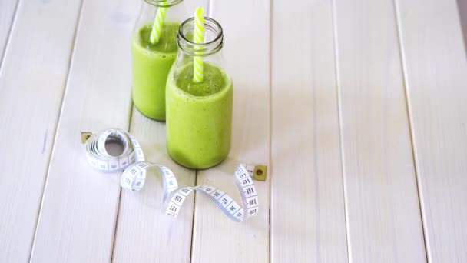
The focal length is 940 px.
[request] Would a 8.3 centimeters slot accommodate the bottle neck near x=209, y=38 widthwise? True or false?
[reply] True
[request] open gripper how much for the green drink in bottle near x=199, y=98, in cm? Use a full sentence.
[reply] The green drink in bottle near x=199, y=98 has a width of 6.0 centimeters.
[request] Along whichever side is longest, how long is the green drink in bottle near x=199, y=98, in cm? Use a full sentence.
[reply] Judging from the image, the green drink in bottle near x=199, y=98 is about 14.3 centimeters long.
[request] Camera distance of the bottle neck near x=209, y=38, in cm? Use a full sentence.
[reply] In this image, the depth of the bottle neck near x=209, y=38 is roughly 89.4 centimeters.
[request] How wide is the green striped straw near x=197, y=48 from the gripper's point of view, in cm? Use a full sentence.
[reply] In reality, the green striped straw near x=197, y=48 is 0.8 centimeters wide.
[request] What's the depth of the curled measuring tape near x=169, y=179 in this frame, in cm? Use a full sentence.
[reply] The z-distance from the camera to the curled measuring tape near x=169, y=179 is 89.8 centimeters.
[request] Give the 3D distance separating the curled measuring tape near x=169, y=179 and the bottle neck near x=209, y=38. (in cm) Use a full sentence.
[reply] distance from the curled measuring tape near x=169, y=179 to the bottle neck near x=209, y=38 is roughly 14.0 centimeters
